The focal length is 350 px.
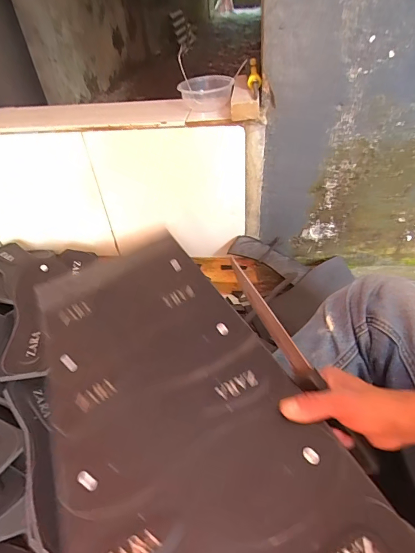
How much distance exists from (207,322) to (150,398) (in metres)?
0.120

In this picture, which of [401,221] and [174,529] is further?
[401,221]

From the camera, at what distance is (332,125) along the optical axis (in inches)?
23.35

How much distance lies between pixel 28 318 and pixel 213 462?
389 mm

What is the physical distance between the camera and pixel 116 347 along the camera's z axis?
0.477 meters

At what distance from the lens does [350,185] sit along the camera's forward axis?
2.174 feet

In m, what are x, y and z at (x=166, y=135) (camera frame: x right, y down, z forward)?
(-0.072, -0.251, 0.613)

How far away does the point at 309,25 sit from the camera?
50.7cm

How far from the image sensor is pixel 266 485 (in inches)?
12.44

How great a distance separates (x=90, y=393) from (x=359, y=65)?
23.83 inches

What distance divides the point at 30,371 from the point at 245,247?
17.85 inches

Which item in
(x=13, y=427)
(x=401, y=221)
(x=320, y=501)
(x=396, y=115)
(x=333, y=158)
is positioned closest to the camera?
(x=320, y=501)

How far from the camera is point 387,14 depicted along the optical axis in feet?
1.584

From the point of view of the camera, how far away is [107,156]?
2.100 feet

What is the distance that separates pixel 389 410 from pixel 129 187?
0.562m

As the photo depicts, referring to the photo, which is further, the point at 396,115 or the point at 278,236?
the point at 278,236

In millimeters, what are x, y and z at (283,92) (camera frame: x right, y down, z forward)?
(126, -305, 576)

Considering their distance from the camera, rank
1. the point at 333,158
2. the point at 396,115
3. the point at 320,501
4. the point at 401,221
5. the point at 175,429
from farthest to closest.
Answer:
the point at 401,221, the point at 333,158, the point at 396,115, the point at 175,429, the point at 320,501

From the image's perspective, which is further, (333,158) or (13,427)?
(333,158)

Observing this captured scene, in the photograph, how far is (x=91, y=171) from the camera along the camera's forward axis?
0.682 m

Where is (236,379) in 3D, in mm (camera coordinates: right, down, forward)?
(32, 115, 392)

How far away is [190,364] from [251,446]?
119 millimetres

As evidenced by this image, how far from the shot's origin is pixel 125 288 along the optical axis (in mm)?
570
